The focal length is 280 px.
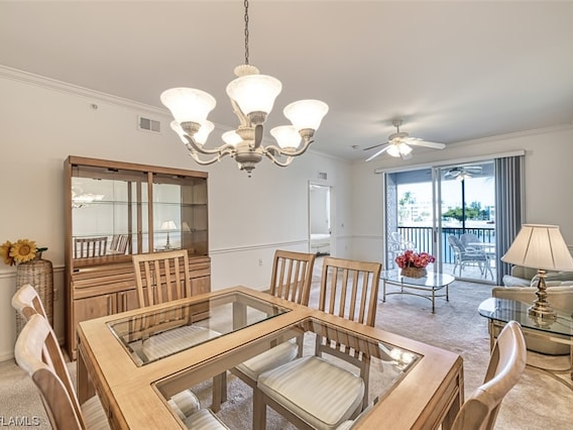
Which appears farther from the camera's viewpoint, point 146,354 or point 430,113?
point 430,113

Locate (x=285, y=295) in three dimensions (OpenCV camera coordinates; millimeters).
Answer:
(1, 624, 2153)

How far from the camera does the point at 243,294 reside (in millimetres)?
2261

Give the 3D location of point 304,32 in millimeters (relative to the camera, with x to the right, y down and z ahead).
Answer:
(138, -1373, 2085)

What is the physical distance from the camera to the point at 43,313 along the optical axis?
138cm

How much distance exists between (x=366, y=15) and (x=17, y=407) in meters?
3.62

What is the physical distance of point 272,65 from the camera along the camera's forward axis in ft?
8.28

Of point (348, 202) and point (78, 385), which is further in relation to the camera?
point (348, 202)

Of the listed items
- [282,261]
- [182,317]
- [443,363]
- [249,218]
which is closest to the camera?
[443,363]

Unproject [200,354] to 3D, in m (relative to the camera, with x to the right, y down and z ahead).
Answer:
(-0.39, 0.64, 1.29)

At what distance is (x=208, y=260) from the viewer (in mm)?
3509

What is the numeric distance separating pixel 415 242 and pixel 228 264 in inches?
187

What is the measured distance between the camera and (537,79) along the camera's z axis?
2769 millimetres

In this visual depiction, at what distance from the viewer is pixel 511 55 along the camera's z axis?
7.66 ft

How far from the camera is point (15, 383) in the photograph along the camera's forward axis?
2.27 metres

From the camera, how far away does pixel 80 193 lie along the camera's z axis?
9.52 feet

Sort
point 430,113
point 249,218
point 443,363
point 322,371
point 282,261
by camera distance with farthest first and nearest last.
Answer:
point 249,218 → point 430,113 → point 282,261 → point 322,371 → point 443,363

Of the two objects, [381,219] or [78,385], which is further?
[381,219]

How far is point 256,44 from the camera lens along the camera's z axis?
7.36 ft

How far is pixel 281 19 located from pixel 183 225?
2.69 meters

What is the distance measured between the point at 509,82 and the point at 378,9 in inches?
78.0

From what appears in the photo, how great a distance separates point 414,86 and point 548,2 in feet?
3.90

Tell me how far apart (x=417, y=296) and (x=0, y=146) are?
17.2 ft
